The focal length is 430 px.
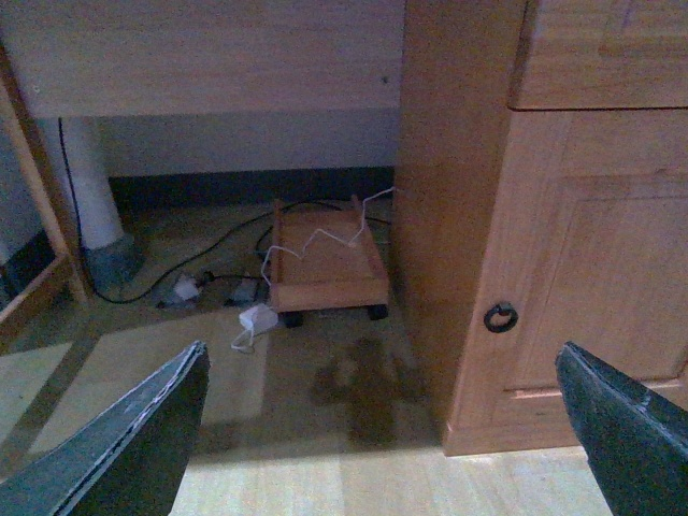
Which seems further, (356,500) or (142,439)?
(356,500)

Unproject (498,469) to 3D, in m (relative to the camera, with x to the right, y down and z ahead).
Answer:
(0.232, 0.311, 0.641)

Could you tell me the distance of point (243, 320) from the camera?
0.923m

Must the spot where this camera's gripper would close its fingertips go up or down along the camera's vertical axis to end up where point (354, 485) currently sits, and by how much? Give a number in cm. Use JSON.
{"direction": "down", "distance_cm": 30.5}

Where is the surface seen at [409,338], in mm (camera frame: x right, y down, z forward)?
(130, 151, 864)

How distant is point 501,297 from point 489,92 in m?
0.221

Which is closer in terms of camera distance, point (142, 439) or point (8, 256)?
point (142, 439)

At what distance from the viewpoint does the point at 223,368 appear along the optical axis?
0.842 m

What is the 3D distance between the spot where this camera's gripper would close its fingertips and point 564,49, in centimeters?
36.8

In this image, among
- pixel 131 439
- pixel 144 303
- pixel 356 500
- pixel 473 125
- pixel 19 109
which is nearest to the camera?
pixel 131 439

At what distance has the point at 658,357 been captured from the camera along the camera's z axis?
551mm

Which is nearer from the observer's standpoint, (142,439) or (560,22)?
(142,439)

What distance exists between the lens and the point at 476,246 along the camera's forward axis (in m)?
0.479

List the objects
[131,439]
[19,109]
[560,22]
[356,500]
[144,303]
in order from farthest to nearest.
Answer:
[144,303]
[19,109]
[356,500]
[560,22]
[131,439]

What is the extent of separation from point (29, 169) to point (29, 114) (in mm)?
107

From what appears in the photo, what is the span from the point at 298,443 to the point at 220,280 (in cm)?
53.9

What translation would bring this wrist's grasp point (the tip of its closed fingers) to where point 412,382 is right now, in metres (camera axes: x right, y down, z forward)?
(0.120, 0.202, 0.708)

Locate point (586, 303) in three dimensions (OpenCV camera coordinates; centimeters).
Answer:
(28.3, 4.7, 49.6)

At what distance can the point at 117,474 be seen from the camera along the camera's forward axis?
0.220ft

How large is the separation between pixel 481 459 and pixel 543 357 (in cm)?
22.1

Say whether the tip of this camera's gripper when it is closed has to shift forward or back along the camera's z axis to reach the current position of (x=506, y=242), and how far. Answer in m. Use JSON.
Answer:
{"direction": "forward", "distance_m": 0.349}

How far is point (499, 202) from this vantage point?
0.424m

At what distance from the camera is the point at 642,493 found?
76mm

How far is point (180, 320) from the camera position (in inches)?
37.95

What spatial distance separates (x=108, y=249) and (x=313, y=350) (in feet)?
1.965

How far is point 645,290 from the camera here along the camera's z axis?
19.37 inches

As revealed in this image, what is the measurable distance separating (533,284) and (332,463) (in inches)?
16.17
